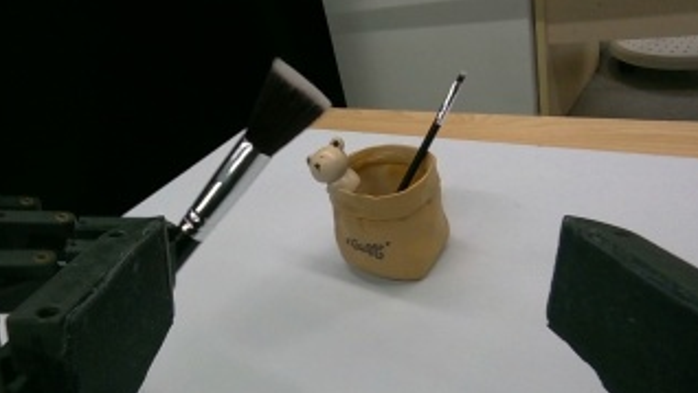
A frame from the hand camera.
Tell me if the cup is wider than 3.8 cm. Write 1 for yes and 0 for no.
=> 1
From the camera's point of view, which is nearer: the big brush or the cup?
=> big brush
